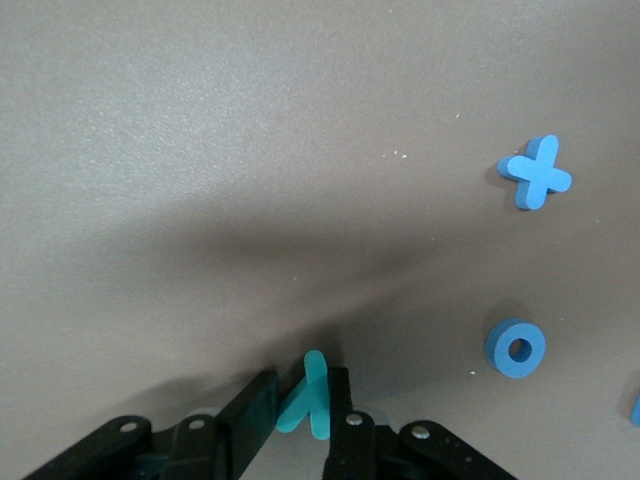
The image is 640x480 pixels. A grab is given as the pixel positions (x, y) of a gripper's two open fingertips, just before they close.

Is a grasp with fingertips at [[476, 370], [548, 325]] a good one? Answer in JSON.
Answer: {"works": true}

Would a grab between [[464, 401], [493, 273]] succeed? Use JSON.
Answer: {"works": false, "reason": "slips"}

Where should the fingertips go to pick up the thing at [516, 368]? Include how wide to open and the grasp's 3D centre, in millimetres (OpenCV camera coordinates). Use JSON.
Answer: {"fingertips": [[485, 392], [539, 299]], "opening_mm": 47, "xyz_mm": [83, 44, 168]}

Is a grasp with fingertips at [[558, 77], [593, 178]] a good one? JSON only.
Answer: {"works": false, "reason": "misses"}

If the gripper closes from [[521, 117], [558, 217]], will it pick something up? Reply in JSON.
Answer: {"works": true}

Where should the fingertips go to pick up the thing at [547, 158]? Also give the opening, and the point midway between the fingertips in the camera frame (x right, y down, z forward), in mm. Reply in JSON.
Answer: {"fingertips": [[496, 106], [562, 238]], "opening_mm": 64, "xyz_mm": [86, -29, 159]}

